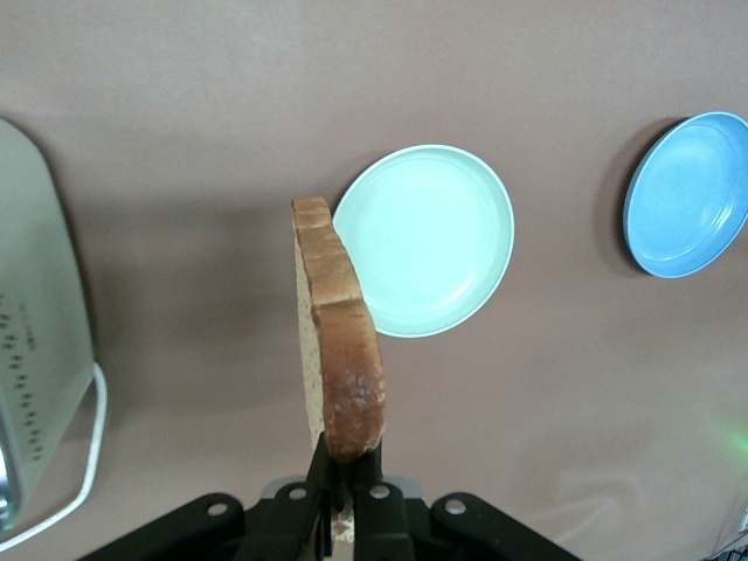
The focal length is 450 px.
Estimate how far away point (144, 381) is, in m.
0.442
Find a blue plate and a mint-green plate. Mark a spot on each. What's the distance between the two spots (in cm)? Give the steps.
Blue plate: pixel (686, 198), depth ≈ 55.7 cm
Mint-green plate: pixel (424, 222), depth ≈ 46.4 cm
Gap across the image ≈ 33.8 cm
Depth gap = 55.7 - 46.4 = 9.3 cm
Total distance = √(gap across the image² + depth gap²) = √(33.8² + 9.3²) = 35.1 cm
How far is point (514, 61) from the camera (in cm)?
43.8
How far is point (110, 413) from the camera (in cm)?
44.3
